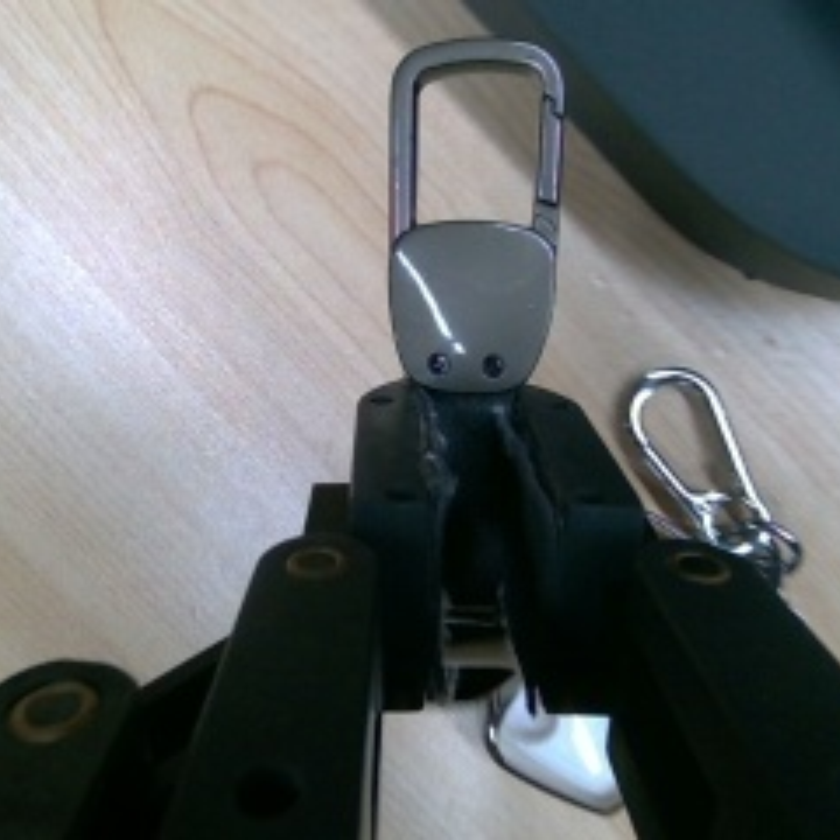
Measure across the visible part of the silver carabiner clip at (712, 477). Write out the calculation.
Actual size ≈ 1.8 cm
Opposite edges: (676, 498), (744, 461)
Apparent size = √((744 − 676)² + (498 − 461)²) = 77 px
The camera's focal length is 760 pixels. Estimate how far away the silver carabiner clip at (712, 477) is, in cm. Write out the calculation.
Distance from the camera = focal length × actual size ÷ apparent size = 760 × 1.8 ÷ 77 = 17.8 cm
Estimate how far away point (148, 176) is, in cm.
17.3
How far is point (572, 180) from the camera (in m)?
0.169
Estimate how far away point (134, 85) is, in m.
0.171
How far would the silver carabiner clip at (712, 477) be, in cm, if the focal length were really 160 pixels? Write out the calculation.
Distance from the camera = focal length × actual size ÷ apparent size = 160 × 1.8 ÷ 77 = 3.7 cm
